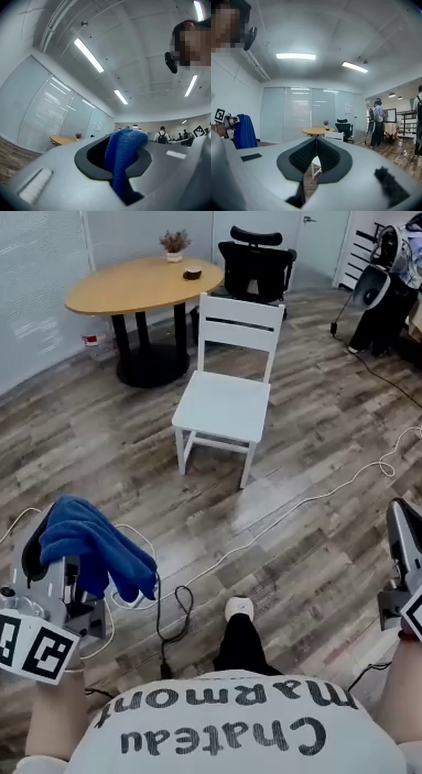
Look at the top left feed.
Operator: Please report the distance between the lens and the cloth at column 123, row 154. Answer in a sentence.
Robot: I'd say 0.06m.
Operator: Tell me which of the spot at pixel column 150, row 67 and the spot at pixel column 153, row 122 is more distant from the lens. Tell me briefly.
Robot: The spot at pixel column 153, row 122, I'd say.
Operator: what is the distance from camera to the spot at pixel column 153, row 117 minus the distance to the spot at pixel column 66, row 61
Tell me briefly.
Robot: by 0.96m
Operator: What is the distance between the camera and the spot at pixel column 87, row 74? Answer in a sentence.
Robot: That's 2.85m.
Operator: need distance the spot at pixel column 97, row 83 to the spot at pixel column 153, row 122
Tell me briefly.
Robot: Roughly 3.96m in a straight line.
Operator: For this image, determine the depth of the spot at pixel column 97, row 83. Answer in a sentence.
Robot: The camera is 3.38m from the spot at pixel column 97, row 83.
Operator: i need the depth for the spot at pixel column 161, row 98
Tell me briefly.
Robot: Somewhere near 3.02m.
